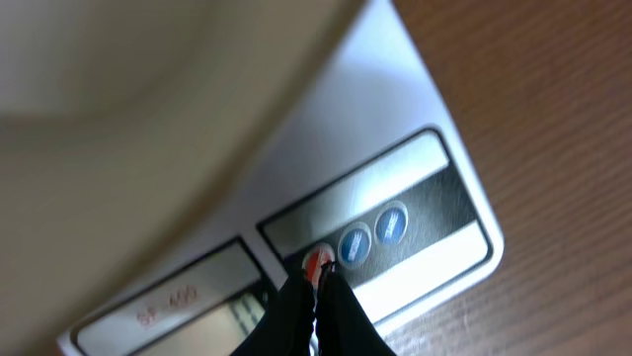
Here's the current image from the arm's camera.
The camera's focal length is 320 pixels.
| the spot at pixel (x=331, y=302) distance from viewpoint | 75 mm |
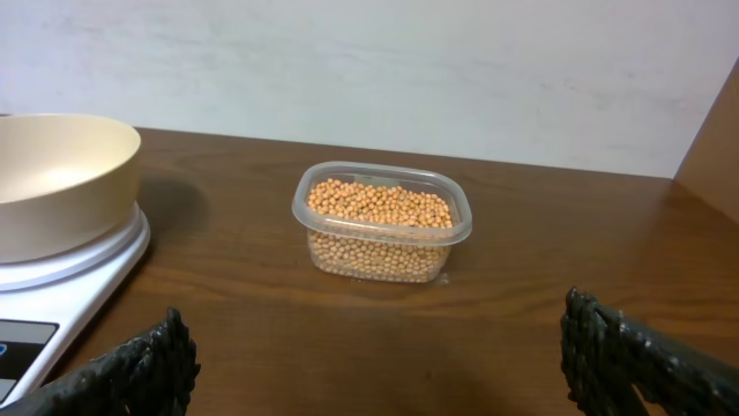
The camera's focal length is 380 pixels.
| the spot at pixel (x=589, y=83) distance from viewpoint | 562 mm |
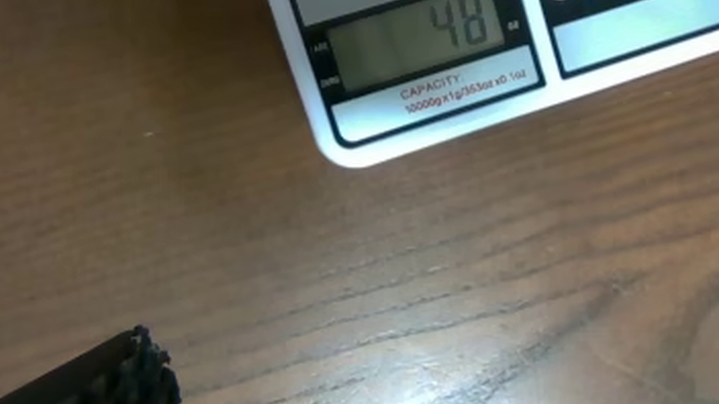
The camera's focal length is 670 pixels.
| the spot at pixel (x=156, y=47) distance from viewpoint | 213 mm |
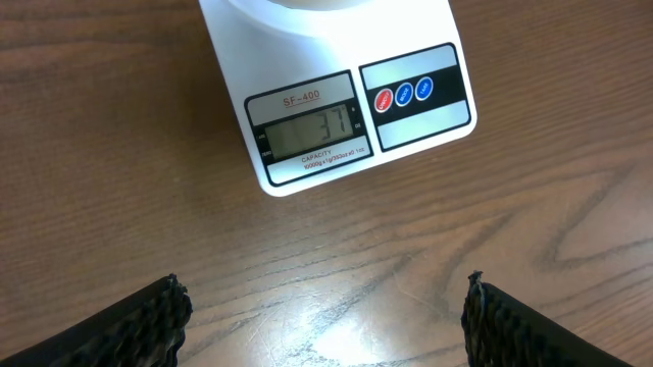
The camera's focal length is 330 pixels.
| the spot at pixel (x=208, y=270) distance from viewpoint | 206 mm |
